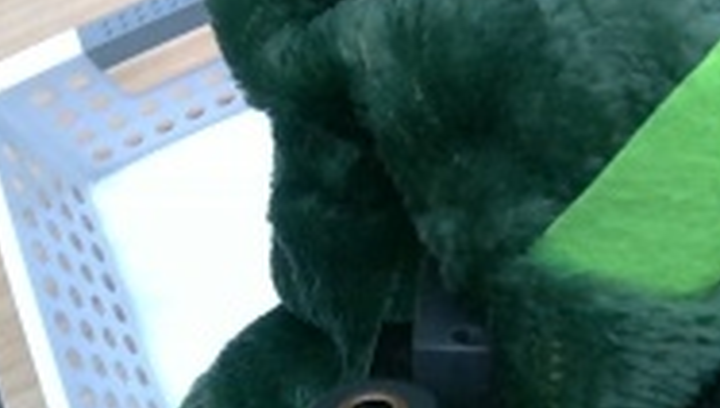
Q: Where along the depth axis is the basket at pixel x=75, y=155, counting from the camera, in millimetres? Roughly is fine.
A: I'd say 365 mm.
Q: If I'm looking through this camera, how far away is pixel x=48, y=182, in millimetres? Roughly is fine.
A: Close to 344 mm.
Q: how far away is pixel x=82, y=348 from the camera in this shot
I need it in millimetres. Roughly is fine.
A: Roughly 302 mm from the viewpoint.
Q: How much distance separates the camera from pixel x=225, y=286, in millimetres? Roughly is fine.
A: I'd say 357 mm.
Q: Pixel x=571, y=286 or pixel x=155, y=317, which one's closer?
A: Pixel x=571, y=286, by the look of it.
